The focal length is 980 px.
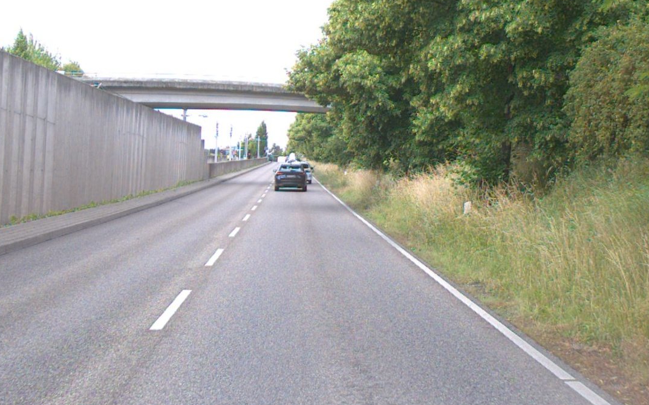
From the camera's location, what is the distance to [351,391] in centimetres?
689

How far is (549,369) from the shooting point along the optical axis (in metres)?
7.74

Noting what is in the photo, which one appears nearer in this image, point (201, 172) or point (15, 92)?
point (15, 92)

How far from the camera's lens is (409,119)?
33518mm

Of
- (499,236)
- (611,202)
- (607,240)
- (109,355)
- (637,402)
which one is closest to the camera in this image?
(637,402)

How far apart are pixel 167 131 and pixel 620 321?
36.5m

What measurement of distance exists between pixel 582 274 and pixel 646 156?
4.99 meters

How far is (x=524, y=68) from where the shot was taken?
63.5 feet

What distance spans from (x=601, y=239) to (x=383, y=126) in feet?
68.4

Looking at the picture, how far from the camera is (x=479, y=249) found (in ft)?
53.7

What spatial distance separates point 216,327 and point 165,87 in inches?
2212

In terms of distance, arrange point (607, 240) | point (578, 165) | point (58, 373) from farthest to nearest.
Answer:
point (578, 165)
point (607, 240)
point (58, 373)

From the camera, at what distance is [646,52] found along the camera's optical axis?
635 inches

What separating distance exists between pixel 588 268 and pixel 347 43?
11.0 metres

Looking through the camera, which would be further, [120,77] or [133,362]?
[120,77]

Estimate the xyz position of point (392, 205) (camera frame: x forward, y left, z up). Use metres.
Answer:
(29.63, -2.07, -0.08)

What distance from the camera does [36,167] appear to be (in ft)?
71.7

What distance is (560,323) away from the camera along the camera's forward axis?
32.9 ft

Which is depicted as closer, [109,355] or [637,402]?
[637,402]

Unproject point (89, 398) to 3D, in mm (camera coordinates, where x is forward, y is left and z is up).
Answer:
(6575, 1571, -1245)

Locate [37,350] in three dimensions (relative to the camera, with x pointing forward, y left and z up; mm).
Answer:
(8120, 2373, -1170)

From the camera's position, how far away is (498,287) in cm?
1313

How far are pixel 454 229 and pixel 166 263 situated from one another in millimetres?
5543
